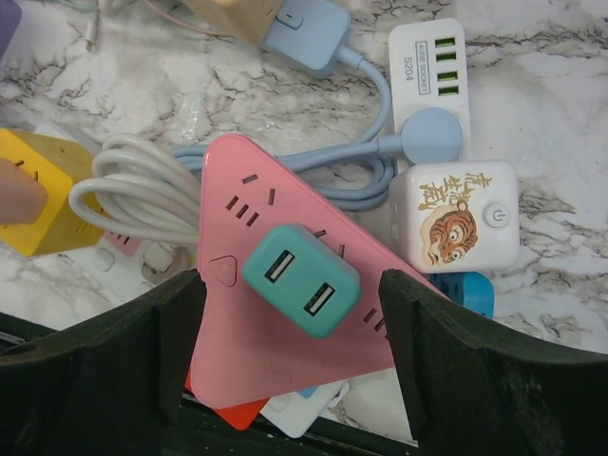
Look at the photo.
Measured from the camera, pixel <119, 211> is twenty-one centimetres away.
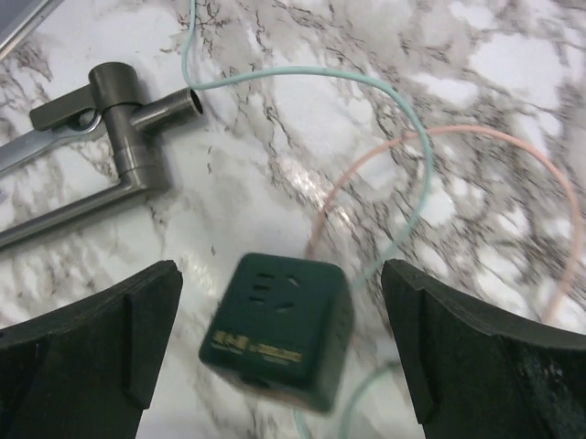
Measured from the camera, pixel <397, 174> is twenty-two centimetres away.
